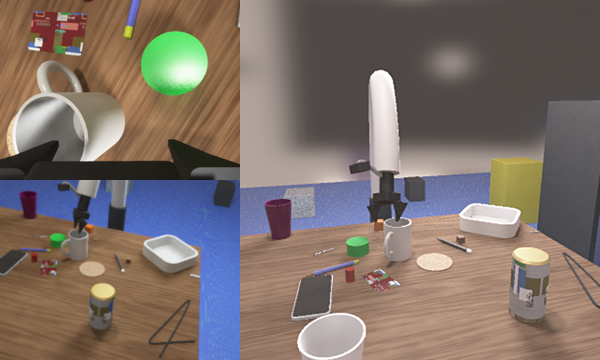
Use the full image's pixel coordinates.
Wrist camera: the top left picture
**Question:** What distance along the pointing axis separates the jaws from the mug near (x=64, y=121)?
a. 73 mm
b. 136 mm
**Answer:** a.

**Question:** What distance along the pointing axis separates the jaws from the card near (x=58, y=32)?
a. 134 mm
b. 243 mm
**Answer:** a.

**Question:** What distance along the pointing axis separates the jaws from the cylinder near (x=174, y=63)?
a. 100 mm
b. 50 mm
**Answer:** b.

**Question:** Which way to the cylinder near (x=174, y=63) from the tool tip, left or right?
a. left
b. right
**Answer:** b.

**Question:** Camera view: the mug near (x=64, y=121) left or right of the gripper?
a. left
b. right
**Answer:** a.

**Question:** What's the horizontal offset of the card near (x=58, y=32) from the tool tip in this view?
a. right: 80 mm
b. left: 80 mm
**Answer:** b.

